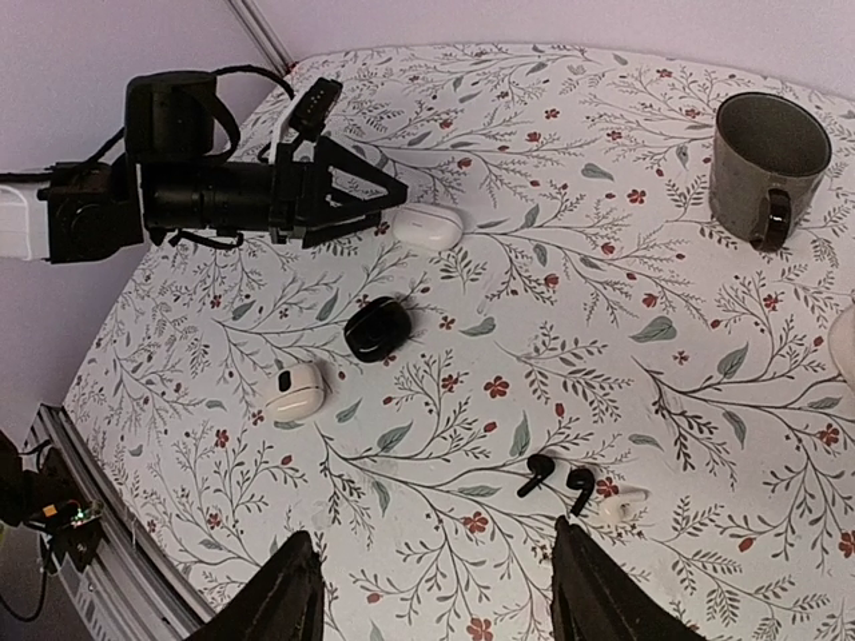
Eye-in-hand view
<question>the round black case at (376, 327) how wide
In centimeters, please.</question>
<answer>5.5 centimeters.</answer>
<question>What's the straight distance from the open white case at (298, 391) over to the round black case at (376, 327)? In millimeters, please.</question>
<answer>80 millimeters.</answer>
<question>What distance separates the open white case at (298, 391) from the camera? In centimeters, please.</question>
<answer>34.7 centimeters.</answer>
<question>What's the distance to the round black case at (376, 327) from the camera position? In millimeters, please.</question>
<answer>349 millimeters.</answer>
